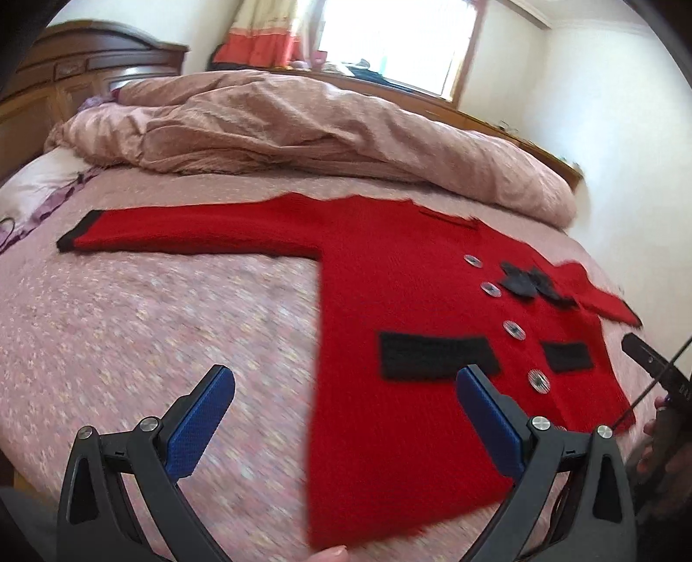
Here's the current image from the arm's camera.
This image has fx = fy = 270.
What's the range from the camera to pixel column 216, row 404? -> Close to 8.6 cm.
What is the Euclidean distance between pixel column 357, row 463 and pixel column 216, row 404? -> That's roughly 10.8 cm.
Compute the depth difference, pixel column 432, row 373 minus pixel column 442, row 442. -> 4.3 cm behind.
How far apart are pixel column 407, row 83 and pixel column 421, row 506 in real space, point to point? -> Around 308.6 cm.
